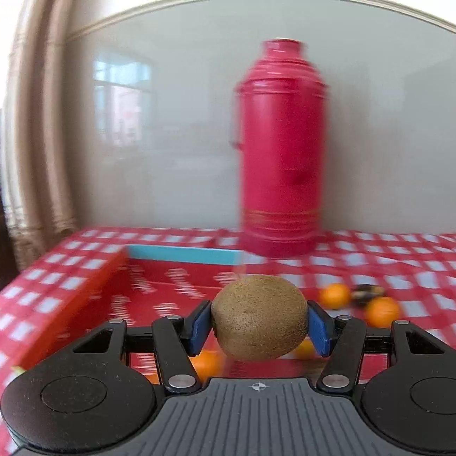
How far is it from the tall red thermos located at (282, 147) over to the brown kiwi located at (259, 317) in cm?
Answer:
approximately 30.3 centimeters
How far is it from the dark fruit located at (366, 291) over to the shallow red box located at (175, 284) in cm?
Answer:
approximately 25.4 centimeters
How much jaw opening does the brown kiwi require in cm?
Answer:
approximately 4.7 centimeters
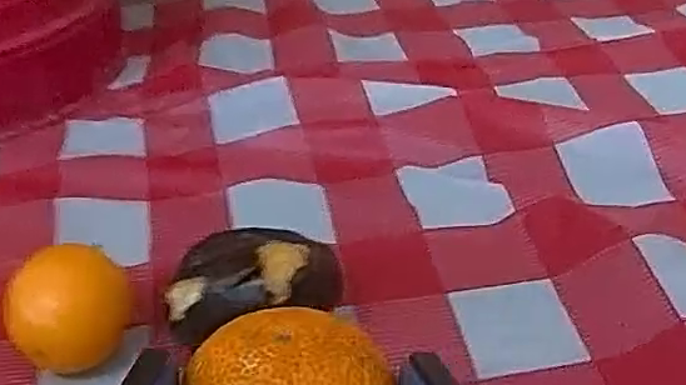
How far is it from the dark split fruit located at (255, 274) over to the small orange located at (68, 305) in cm?
Answer:
approximately 4.8 centimeters
How much jaw opening does the small orange require in cm?
Answer:
approximately 3.4 centimeters
